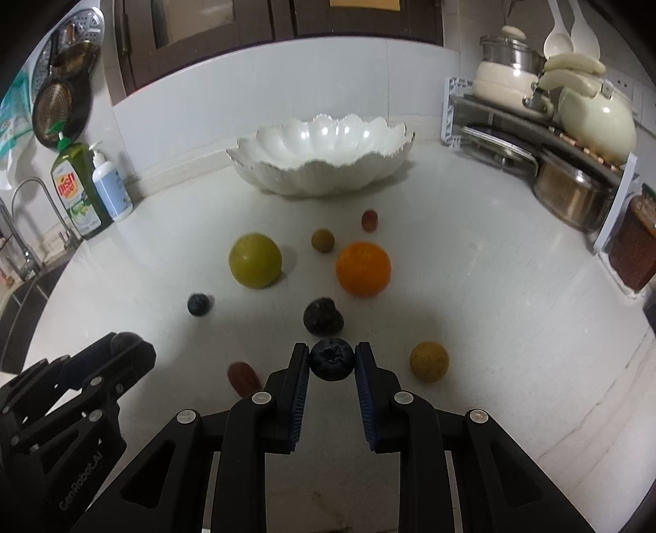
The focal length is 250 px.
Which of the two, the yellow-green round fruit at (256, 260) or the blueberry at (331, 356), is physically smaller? blueberry
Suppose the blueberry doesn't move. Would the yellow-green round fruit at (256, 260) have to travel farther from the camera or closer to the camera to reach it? closer
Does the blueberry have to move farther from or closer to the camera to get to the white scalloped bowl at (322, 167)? farther
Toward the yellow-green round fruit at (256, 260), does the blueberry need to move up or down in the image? up
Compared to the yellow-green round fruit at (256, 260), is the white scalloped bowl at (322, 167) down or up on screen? up
